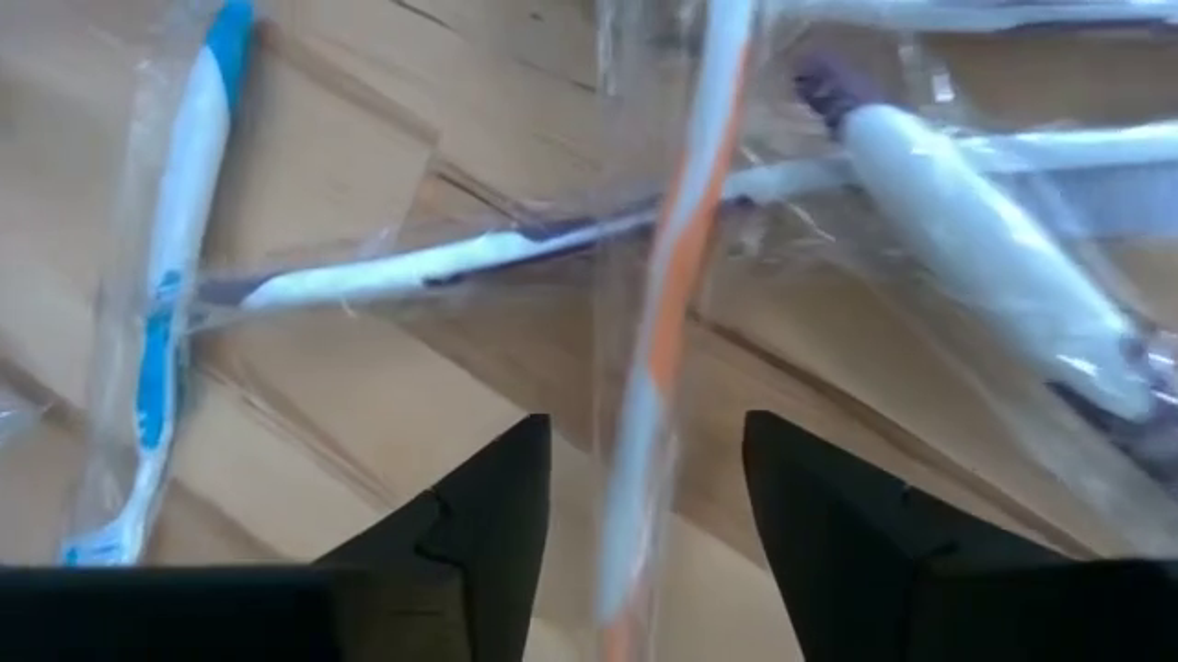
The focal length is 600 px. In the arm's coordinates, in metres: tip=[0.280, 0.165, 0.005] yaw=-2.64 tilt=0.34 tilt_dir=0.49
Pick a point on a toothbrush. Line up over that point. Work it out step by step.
Toothbrush: pixel (1097, 357)
Where the gripper would land: (673, 409)
Offset right in the image ~ 0.066 m
Offset up in the image ~ 0.020 m
Image right, in the arm's axes = (cos(yaw), sin(yaw)) = (cos(-2.64), sin(-2.64)) = (-0.877, -0.481)
Image up, in the arm's axes = (-sin(yaw), cos(yaw)) = (0.481, -0.877)
Move = offset right * image right + offset up * image up = 0.066 * (-0.877, -0.481) + 0.020 * (0.481, -0.877) = (-0.048, -0.049) m
New position = tip + move = (0.280, 0.165) + (-0.048, -0.049) = (0.232, 0.116) m
Distance to move = sqrt((-0.048)**2 + (-0.049)**2) = 0.069 m
Lined up to begin with (within 0.02 m)? 0.069 >= 0.02, so no
